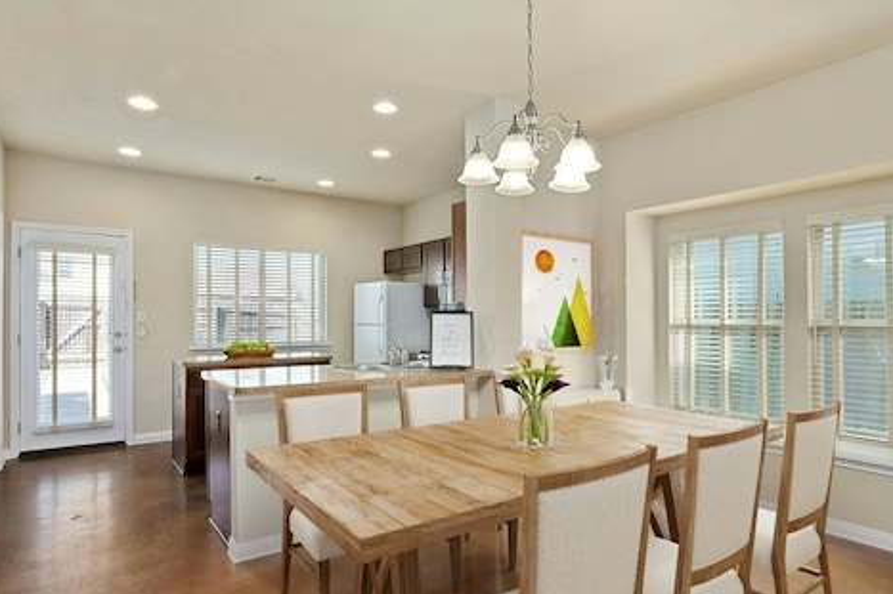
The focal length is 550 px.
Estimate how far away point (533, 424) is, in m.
2.21
